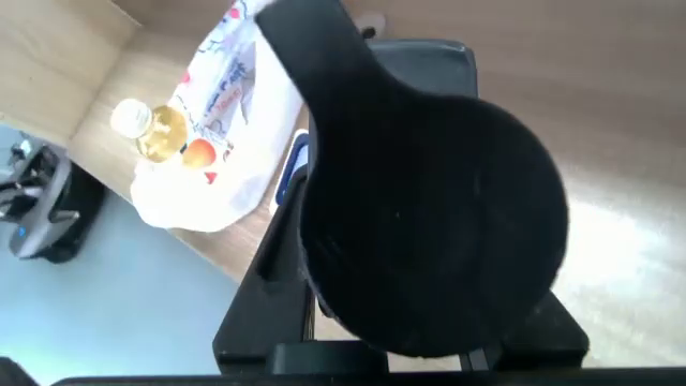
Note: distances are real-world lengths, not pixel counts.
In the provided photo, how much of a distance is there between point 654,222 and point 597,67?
168 mm

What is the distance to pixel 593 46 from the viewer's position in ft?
1.21

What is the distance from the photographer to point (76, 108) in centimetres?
73.5

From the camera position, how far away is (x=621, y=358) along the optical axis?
27.7 centimetres

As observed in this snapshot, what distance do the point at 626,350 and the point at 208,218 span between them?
17.02 inches

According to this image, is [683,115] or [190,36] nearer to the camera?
[683,115]

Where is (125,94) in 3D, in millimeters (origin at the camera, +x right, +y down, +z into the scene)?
(-443, -198, 713)

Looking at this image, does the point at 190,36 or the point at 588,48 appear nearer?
the point at 588,48

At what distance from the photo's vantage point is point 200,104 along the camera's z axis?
0.51 m

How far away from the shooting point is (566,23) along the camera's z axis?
389 mm

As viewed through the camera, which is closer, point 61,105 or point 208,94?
point 208,94

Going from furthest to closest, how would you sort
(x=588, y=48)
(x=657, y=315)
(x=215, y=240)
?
(x=215, y=240) > (x=588, y=48) > (x=657, y=315)

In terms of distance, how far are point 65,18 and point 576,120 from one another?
34.20 inches

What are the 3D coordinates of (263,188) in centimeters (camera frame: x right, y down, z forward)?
(-10.5, -0.4, 46.8)

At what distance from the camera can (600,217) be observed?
314mm

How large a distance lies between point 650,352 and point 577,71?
27.1cm

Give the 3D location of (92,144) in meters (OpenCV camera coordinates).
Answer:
(-0.504, -0.095, 0.703)

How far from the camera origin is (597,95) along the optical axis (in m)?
0.35

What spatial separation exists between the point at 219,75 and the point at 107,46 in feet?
1.32

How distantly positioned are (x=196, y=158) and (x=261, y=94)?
111 mm

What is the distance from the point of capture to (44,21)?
2.120 feet

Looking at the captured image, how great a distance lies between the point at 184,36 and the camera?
2.301ft

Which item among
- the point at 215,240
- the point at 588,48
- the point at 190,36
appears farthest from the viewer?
the point at 190,36
